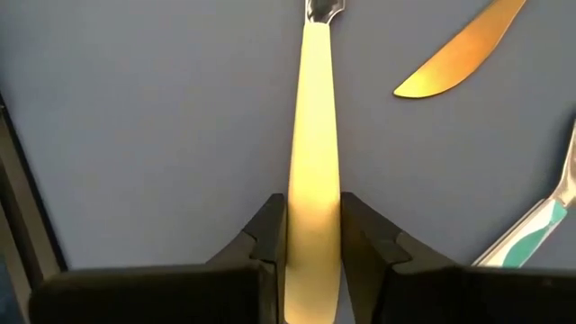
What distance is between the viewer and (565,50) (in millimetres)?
106

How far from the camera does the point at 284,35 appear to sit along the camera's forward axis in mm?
115

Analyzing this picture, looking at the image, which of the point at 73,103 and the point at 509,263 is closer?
the point at 509,263

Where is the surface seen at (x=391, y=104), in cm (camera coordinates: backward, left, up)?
(-10.9, -3.9, 2.1)

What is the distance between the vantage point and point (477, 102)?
0.350 feet

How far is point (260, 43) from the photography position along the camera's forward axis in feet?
0.380

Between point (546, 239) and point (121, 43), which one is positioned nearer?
point (546, 239)

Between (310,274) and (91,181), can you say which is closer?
(310,274)

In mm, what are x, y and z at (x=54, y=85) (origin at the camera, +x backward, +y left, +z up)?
(-122, 99, 33)

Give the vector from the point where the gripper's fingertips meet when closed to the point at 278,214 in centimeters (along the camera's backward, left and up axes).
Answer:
(2.5, 1.3, 0.3)

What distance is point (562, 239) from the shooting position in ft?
0.327

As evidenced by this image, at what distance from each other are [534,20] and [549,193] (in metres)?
0.064

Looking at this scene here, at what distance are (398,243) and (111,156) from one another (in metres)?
0.111

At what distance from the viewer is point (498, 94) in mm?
106

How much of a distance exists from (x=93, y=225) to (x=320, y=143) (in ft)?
0.314

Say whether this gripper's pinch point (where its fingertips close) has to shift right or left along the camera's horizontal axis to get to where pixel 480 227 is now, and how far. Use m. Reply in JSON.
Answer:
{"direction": "right", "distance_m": 0.058}

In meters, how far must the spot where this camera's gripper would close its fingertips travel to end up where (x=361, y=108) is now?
0.042

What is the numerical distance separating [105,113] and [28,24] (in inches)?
2.17

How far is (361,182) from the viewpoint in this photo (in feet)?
0.353

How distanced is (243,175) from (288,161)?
18 mm

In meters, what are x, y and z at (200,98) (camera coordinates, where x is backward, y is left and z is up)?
(-0.116, 0.035, 0.025)

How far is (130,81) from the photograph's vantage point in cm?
11.9

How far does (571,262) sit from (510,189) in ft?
0.099

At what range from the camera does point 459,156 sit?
105 millimetres

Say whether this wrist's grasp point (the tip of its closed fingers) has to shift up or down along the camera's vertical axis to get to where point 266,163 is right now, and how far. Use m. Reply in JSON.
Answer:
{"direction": "up", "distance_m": 0.018}
